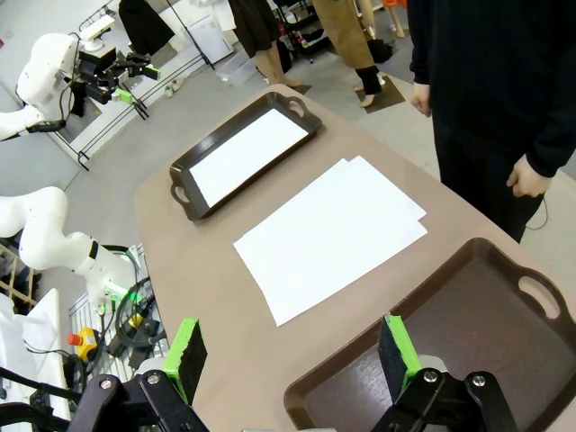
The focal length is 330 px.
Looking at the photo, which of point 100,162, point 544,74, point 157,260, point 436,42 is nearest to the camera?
point 544,74

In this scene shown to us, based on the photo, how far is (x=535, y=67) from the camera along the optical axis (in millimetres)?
375

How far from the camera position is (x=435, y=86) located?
2.085ft

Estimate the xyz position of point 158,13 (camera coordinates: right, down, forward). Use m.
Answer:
(-1.679, -2.753, 3.309)

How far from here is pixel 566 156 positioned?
1.402 ft

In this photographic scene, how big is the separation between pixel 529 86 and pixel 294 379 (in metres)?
0.626

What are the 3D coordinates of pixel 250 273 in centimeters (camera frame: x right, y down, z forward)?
(-7.4, 8.8, 61.3)

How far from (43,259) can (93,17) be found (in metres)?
3.906

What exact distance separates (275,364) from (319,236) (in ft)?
0.794

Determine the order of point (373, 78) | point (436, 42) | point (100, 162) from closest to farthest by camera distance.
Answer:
1. point (436, 42)
2. point (373, 78)
3. point (100, 162)

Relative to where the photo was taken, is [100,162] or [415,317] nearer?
[415,317]

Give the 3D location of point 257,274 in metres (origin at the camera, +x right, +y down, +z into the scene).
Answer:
(-0.059, 0.090, 0.603)

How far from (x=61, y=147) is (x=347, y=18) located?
425.0 centimetres

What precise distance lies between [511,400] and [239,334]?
44.9cm

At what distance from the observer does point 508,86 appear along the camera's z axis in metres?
0.448

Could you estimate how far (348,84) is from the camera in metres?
2.343

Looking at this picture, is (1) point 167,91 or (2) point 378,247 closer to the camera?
(2) point 378,247

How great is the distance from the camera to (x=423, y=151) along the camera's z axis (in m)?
1.716

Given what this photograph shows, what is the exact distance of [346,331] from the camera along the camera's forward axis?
1.566ft

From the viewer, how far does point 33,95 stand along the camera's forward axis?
0.505 m

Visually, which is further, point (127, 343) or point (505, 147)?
point (127, 343)

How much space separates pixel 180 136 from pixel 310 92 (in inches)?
56.15

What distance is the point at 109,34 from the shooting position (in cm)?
314.6
